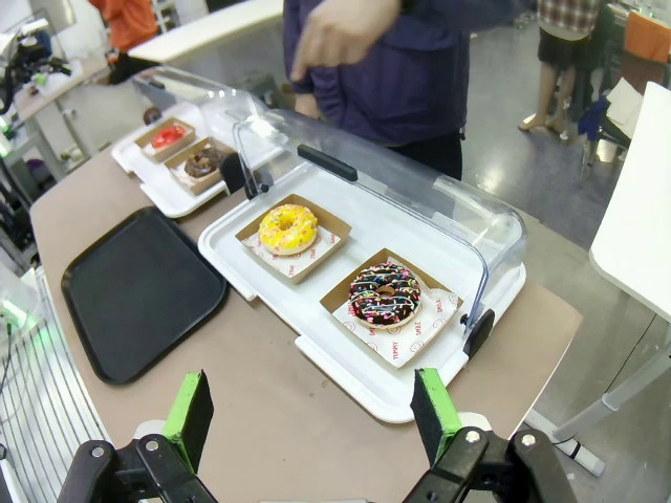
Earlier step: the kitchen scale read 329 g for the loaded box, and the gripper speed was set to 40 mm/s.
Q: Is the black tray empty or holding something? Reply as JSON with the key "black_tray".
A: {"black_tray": "empty"}
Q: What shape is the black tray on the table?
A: Rectangle with rounded corners
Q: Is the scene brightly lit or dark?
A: Brightly lit
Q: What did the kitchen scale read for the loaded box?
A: 329 g
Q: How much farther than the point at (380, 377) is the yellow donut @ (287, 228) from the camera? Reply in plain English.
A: With the point at (380, 377) set to zero depth, the yellow donut @ (287, 228) sits at 0.155 m.
